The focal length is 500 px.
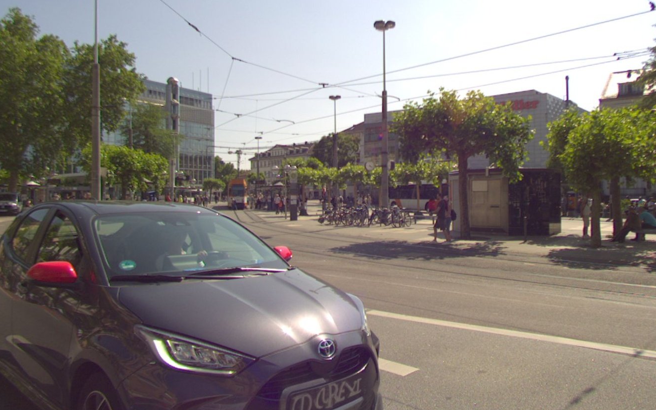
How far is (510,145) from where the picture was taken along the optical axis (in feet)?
62.7

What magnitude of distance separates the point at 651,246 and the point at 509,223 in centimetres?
503

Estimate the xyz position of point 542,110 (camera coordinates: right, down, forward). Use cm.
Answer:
(2920, -1239, 6553)

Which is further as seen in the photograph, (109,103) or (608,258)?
(109,103)

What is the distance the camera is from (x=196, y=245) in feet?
14.7

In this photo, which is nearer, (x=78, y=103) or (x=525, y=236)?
(x=525, y=236)

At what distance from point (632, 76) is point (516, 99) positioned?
42300 millimetres

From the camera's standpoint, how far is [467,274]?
12190mm

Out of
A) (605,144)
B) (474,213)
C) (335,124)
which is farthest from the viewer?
(335,124)

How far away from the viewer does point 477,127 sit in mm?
17635

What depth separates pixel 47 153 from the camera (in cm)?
5127

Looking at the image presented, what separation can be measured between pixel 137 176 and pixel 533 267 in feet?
92.9

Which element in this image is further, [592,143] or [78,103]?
[78,103]

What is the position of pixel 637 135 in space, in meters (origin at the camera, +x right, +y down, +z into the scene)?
(11.40, -2.48, 17.70)

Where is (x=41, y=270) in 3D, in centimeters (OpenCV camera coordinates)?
(-684, 151, 1226)

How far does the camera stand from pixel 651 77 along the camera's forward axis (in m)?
33.0

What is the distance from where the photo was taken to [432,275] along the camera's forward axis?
1211 centimetres

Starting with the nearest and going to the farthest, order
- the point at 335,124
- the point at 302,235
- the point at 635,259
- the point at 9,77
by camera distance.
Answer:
the point at 635,259 < the point at 302,235 < the point at 9,77 < the point at 335,124

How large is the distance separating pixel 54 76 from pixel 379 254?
36.6 meters

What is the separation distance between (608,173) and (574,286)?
24.4 feet

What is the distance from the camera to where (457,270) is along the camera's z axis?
12864 millimetres

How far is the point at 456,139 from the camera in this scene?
59.0 feet

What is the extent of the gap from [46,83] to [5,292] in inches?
1487
